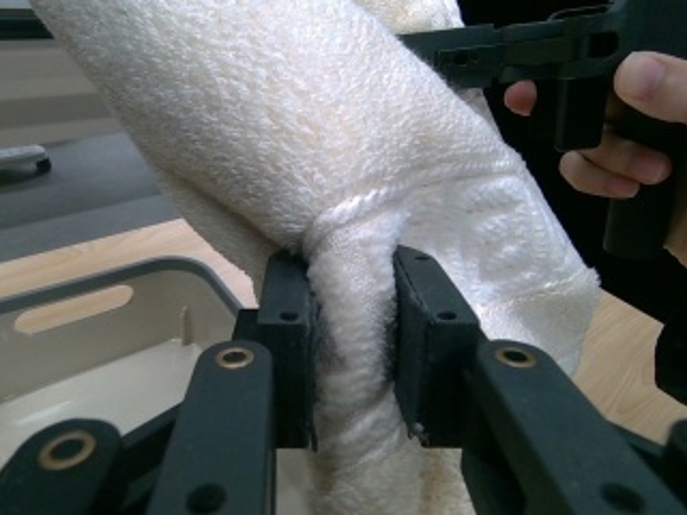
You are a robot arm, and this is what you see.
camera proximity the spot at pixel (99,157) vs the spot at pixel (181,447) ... spot at pixel (181,447)
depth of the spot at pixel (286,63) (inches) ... 3.5
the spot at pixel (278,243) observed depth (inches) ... 4.0
